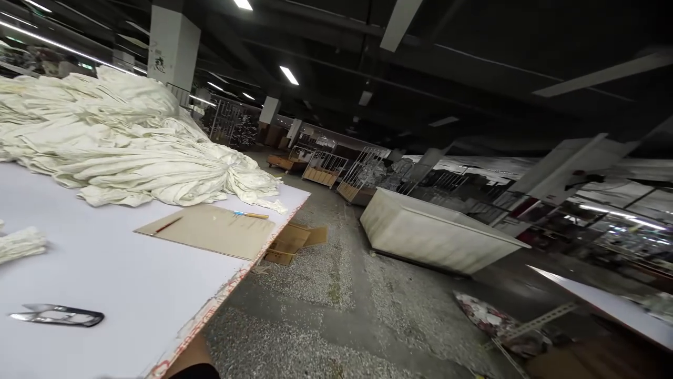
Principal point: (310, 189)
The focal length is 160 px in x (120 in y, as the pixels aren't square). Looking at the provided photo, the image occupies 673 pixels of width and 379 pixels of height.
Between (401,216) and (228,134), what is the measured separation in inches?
185.76

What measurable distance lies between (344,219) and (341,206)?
0.544 metres

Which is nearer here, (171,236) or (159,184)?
(171,236)

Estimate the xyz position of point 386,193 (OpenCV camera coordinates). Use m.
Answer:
(0.888, 0.062, 1.928)

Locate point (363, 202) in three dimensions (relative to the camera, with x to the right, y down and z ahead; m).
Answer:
(1.152, 0.379, 3.623)

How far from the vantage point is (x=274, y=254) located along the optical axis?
1.324m

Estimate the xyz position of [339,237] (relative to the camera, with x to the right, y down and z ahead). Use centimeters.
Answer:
(35.9, 80.2, 207.6)

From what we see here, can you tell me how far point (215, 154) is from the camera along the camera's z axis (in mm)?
717

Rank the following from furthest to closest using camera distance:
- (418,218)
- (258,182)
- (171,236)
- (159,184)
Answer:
(418,218) → (258,182) → (159,184) → (171,236)

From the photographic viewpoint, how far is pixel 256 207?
715mm

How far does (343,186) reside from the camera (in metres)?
3.887

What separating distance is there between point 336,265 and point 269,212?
124.3cm

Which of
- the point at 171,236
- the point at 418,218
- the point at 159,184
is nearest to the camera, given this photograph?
the point at 171,236

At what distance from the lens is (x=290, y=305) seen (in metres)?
1.065

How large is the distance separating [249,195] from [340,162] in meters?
4.094

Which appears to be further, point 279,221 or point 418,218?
point 418,218

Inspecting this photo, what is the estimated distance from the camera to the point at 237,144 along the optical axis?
5.019 m

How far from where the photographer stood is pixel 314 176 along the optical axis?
13.028 ft

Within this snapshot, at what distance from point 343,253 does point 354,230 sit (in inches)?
28.03

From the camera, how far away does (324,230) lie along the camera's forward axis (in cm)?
130.6

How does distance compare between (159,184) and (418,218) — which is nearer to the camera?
(159,184)

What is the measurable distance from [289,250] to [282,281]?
284 mm

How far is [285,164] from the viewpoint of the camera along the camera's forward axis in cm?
422.1
